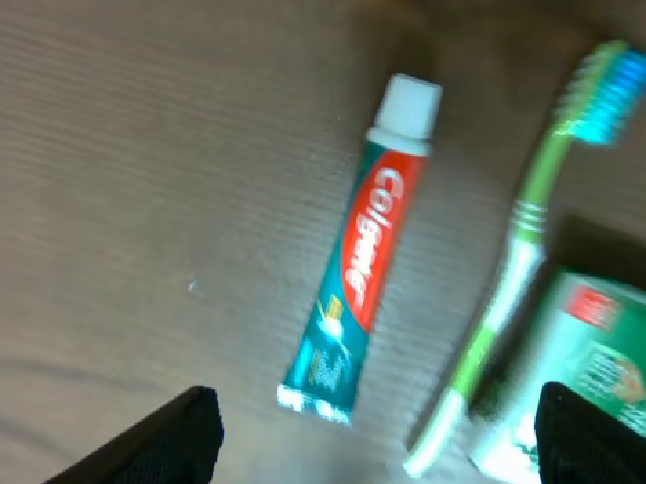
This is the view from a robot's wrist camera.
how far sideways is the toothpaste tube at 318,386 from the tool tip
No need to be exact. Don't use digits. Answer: left two centimetres
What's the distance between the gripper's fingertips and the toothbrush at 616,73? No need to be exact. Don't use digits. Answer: thirteen centimetres
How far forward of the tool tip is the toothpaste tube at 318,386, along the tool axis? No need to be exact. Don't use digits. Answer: seven centimetres
